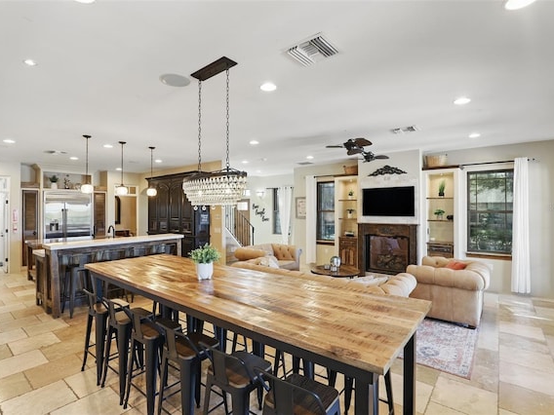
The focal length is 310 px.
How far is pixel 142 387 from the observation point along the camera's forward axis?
2721mm

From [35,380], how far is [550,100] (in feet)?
19.9

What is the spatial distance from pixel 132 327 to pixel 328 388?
1.69 metres

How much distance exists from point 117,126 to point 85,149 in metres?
2.30

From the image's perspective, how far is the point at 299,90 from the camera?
3.14 meters

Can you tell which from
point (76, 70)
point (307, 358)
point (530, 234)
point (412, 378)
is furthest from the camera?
point (530, 234)

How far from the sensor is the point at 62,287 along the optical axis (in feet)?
15.2

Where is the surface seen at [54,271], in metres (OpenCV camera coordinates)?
(-3.28, 0.94, 4.42)

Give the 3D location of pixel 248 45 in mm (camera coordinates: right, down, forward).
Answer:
(-215, -1204, 2270)

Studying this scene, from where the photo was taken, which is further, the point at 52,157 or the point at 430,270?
the point at 52,157

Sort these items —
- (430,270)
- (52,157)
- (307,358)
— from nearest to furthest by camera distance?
(307,358) < (430,270) < (52,157)

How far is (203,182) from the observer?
124 inches

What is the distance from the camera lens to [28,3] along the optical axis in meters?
1.76

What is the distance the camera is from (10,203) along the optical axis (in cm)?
743

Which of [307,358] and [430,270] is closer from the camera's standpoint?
[307,358]

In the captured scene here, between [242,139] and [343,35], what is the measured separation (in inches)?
133

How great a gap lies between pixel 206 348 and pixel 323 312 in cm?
75

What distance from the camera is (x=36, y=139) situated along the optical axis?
516 cm

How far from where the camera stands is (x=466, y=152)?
633 cm

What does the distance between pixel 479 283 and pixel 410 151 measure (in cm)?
337

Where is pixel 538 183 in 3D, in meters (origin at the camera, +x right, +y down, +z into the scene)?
(4.69, -0.43, 5.64)

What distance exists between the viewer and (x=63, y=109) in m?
3.61

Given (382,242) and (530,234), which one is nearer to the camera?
(530,234)
